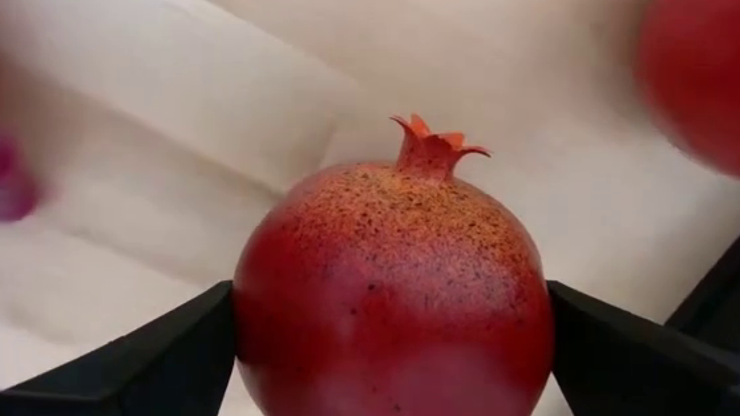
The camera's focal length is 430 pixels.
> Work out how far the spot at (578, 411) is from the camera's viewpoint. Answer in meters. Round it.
approx. 0.09m
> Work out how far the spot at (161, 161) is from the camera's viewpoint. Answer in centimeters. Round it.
approx. 14cm
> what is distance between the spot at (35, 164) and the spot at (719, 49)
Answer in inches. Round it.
approx. 8in
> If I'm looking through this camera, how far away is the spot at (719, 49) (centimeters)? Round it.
approx. 10cm
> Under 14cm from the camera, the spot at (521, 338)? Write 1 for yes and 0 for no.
1
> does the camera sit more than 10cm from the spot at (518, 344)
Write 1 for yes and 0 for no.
0
